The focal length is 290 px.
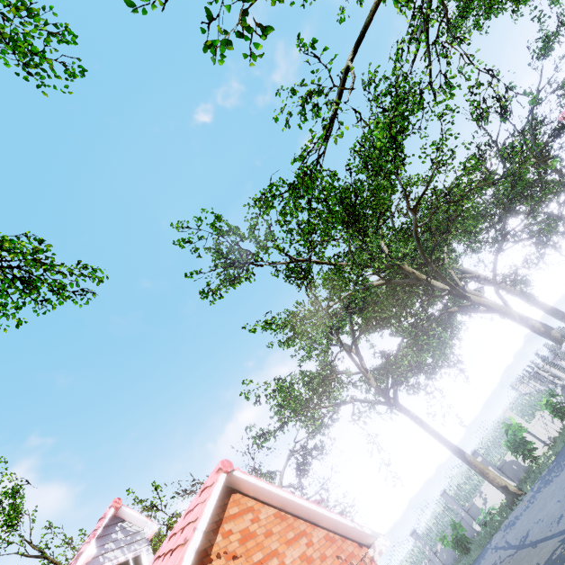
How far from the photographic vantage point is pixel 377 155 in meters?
12.1

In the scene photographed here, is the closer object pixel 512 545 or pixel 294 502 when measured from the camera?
pixel 294 502

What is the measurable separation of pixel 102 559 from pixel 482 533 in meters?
18.6

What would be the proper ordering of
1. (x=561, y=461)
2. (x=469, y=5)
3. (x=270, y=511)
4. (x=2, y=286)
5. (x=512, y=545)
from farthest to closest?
(x=469, y=5) > (x=561, y=461) > (x=512, y=545) > (x=2, y=286) > (x=270, y=511)

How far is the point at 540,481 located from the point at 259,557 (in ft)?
54.7

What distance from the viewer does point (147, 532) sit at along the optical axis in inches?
385

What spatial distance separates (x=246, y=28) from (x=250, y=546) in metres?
7.90

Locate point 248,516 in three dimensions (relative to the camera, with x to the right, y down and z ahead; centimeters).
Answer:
(-63, 441, 546)

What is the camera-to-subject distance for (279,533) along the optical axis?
5.54 metres

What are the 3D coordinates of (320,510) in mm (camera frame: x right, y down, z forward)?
(838, 4959, 6303)

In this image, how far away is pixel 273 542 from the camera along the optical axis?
530 centimetres

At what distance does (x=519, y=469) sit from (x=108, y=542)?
69.2 feet

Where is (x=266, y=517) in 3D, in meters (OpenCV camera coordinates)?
(-0.31, 4.61, 5.68)

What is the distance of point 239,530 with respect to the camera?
510cm

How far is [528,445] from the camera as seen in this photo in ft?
52.6

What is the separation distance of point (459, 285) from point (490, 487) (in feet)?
41.5

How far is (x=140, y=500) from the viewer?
1772cm

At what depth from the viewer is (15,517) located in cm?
1712

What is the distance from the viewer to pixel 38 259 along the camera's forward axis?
838cm

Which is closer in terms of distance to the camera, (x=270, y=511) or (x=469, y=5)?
(x=270, y=511)

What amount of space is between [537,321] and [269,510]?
15.5 m

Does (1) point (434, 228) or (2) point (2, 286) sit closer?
(2) point (2, 286)

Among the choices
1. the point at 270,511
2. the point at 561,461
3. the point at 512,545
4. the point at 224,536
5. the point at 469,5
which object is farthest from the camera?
the point at 469,5
